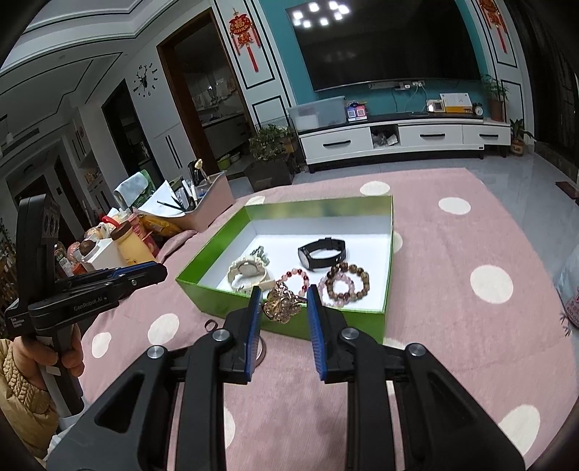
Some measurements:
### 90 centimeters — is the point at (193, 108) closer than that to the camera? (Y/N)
N

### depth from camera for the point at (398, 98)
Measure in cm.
153.8 centimeters

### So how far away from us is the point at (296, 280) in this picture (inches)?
12.7 inches

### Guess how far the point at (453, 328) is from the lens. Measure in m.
0.177 meters

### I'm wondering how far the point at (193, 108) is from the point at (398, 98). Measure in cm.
236.4 centimeters

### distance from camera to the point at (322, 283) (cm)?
29.6 centimeters

